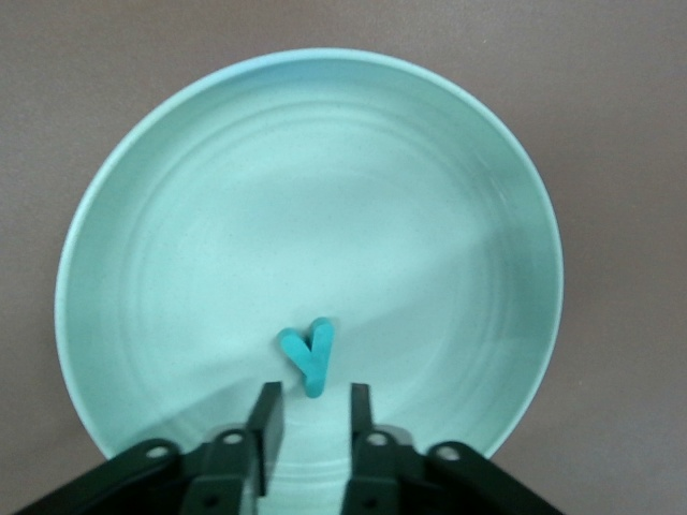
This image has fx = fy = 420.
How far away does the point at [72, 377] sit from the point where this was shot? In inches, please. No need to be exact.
6 inches

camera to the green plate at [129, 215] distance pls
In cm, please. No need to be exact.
15 centimeters

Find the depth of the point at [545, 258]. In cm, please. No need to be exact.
18 centimeters

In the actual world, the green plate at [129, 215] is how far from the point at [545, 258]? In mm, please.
168 millimeters

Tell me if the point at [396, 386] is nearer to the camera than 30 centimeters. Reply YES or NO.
YES

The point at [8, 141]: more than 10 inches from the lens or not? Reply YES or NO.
NO

